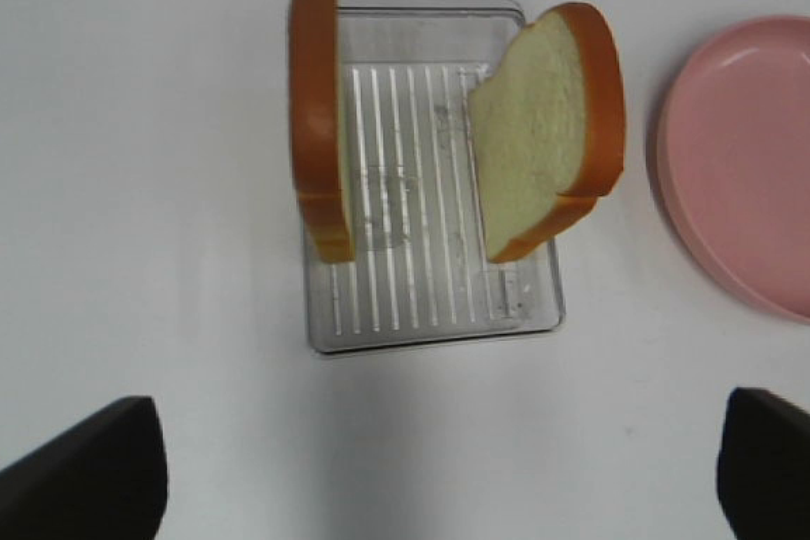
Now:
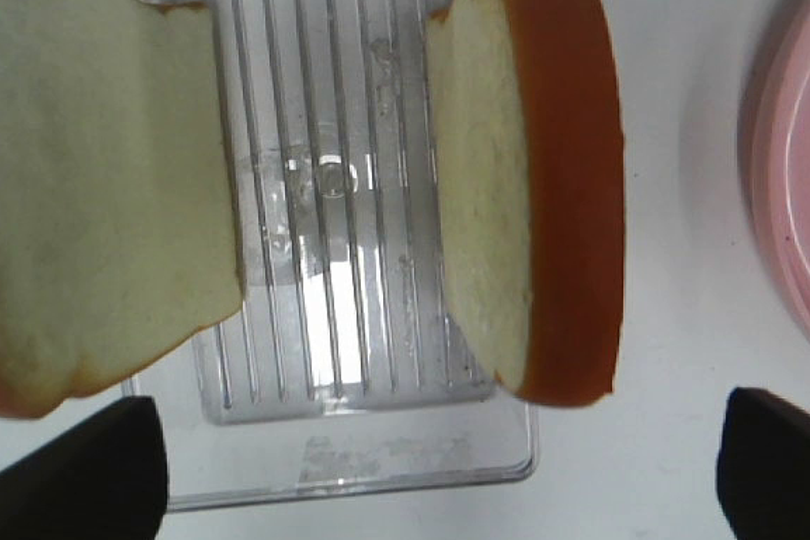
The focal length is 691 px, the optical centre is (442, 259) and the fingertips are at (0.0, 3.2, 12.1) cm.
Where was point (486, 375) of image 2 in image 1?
[514, 312]
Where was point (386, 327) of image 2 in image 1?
[446, 278]
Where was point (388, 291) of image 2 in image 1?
[447, 253]
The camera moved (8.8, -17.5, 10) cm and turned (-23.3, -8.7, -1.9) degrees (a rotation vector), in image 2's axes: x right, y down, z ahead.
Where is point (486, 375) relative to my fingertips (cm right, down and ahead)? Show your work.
Match in image 1: (514, 312)
Lens distortion: small
Corrected for the turn = (514, 312) rotated by (23.3, 8.7, 1.9) degrees = (634, 24)
Parallax in y = 24 - 375 = -351 px
Pixels from centre = 24 - 259 = -235 px
Depth = (focal length * move down - pixels from centre * move ahead) / parallax = (691 * (-17.5) - (-235) * 10) / (-351) = (-12092.5 - (-2350)) / (-351) = -9742.5 / (-351) = 27.8 cm
Right of the camera = (x - centre x) * depth / focal length = (486 - 442) * 27.8 / 691 = 1.8 cm
Down from the camera = (y - centre y) * depth / focal length = (375 - 259) * 27.8 / 691 = 4.7 cm
Offset = (right, down, depth) - fingertips = (1.8, 4.7, 27.8) - (0.0, 3.2, 12.1) = (1.8, 1.5, 15.7) cm
Between the fingers? no
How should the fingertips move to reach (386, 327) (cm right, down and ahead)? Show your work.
Match in image 1: (446, 278)
Lens distortion: small
Corrected for the turn = (446, 278) rotated by (23.3, 8.7, 1.9) degrees = (562, -17)
Parallax in y = -17 - 327 = -344 px
Pixels from centre = -17 - 259 = -276 px
Depth = (focal length * move down - pixels from centre * move ahead) / parallax = (691 * (-17.5) - (-276) * 10) / (-344) = (-12092.5 - (-2760)) / (-344) = -9332.5 / (-344) = 27.1 cm
Right of the camera = (x - centre x) * depth / focal length = (386 - 442) * 27.1 / 691 = -2.2 cm
Down from the camera = (y - centre y) * depth / focal length = (327 - 259) * 27.1 / 691 = 2.7 cm
Offset = (right, down, depth) - fingertips = (-2.2, 2.7, 27.1) - (0.0, 3.2, 12.1) = (-2.2, -0.5, 15.0) cm
Between the fingers? no
